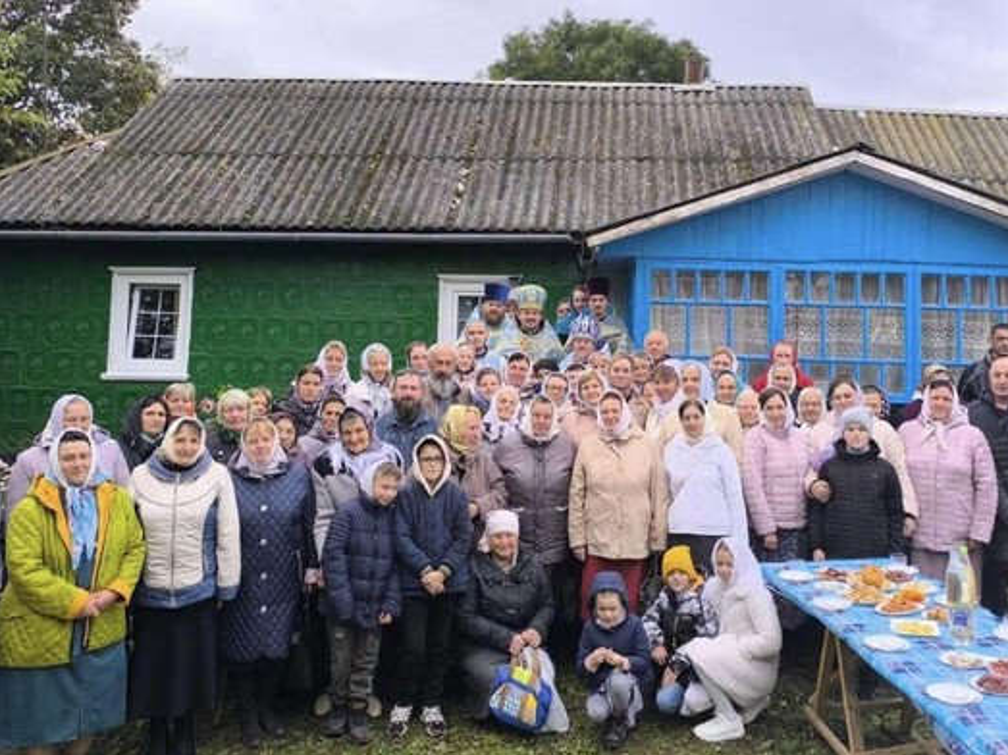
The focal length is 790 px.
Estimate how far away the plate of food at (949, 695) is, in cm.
284.1
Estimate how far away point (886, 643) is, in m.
3.354
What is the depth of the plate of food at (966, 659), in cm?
312.5
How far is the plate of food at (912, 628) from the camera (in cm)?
350.4
